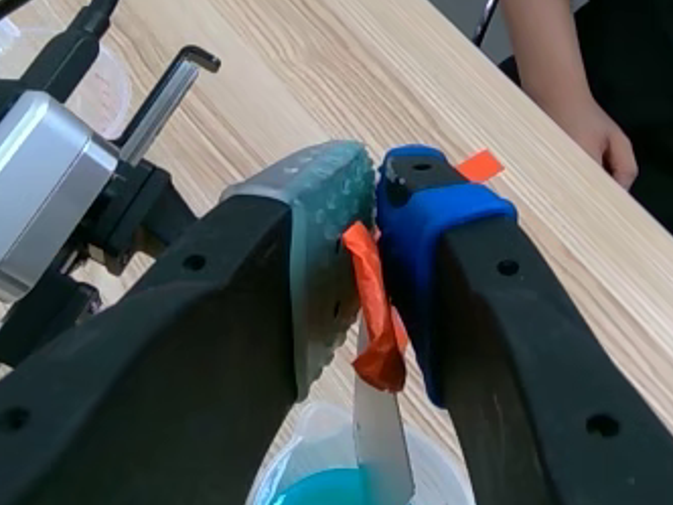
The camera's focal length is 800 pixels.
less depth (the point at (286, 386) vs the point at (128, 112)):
point at (286, 386)
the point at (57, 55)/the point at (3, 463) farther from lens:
point at (57, 55)
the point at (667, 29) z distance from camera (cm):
64.5
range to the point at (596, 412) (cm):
6.7
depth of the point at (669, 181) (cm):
68.0
